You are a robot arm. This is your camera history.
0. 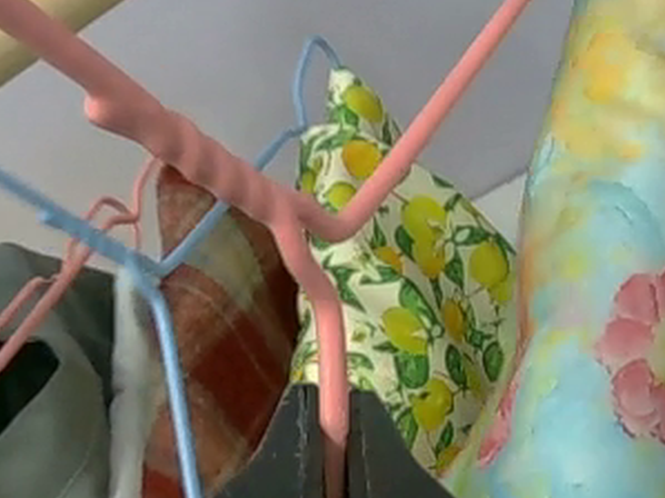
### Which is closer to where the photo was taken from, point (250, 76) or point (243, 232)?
point (243, 232)

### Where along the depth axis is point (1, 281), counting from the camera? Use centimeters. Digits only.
40.1

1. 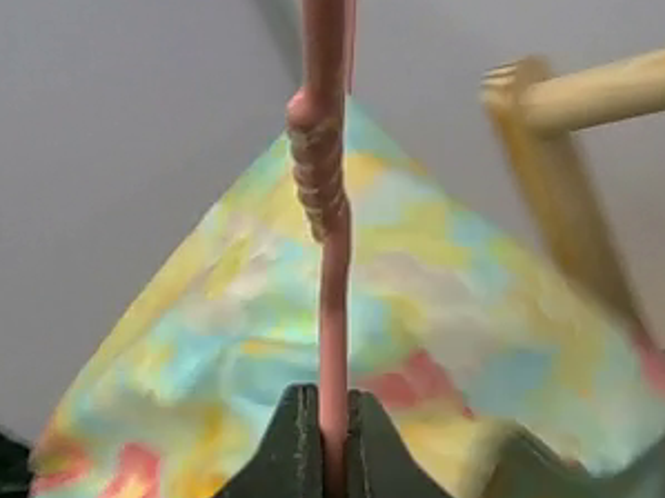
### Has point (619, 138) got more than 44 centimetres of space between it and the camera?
yes

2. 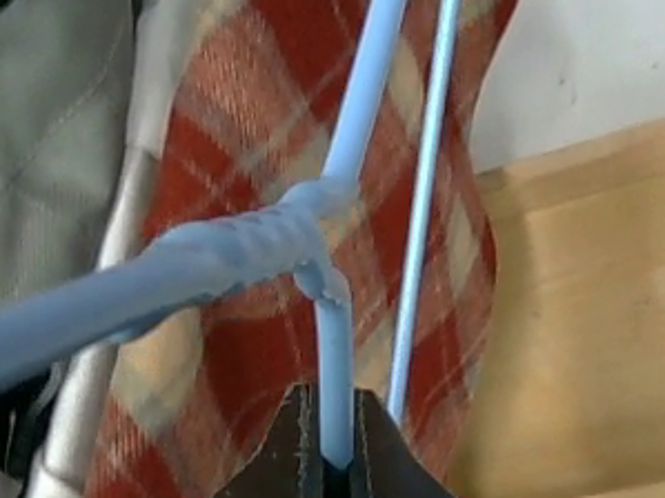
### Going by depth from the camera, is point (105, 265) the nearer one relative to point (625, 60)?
yes

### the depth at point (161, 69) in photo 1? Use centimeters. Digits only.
103.0

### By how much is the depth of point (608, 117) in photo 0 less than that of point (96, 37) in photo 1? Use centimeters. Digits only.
74.2

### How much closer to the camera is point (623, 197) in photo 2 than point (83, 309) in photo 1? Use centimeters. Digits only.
35.7

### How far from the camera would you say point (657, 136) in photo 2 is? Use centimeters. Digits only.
55.5

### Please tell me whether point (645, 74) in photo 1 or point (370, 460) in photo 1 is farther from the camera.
point (645, 74) in photo 1

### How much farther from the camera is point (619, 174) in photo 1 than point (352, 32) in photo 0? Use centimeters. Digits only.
23.6

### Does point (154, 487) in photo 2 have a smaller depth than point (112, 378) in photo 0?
yes

